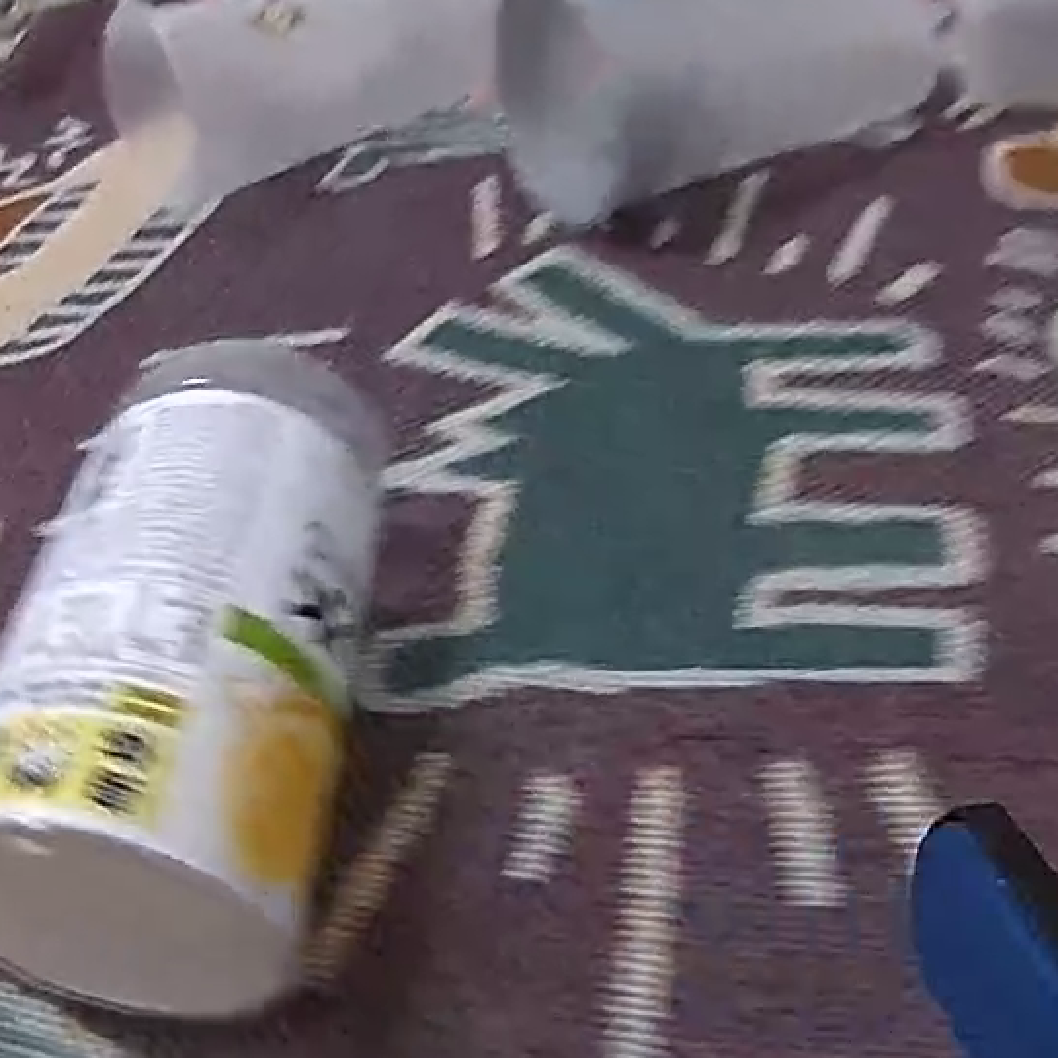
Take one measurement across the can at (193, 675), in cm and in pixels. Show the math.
Real span ≈ 5.9 cm
Edges: (2, 634), (351, 710)
Apparent span = √((351 - 2)² + (710 - 634)²) = 357 px
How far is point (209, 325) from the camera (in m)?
0.379
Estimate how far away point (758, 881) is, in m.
0.193
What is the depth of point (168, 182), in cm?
47.9
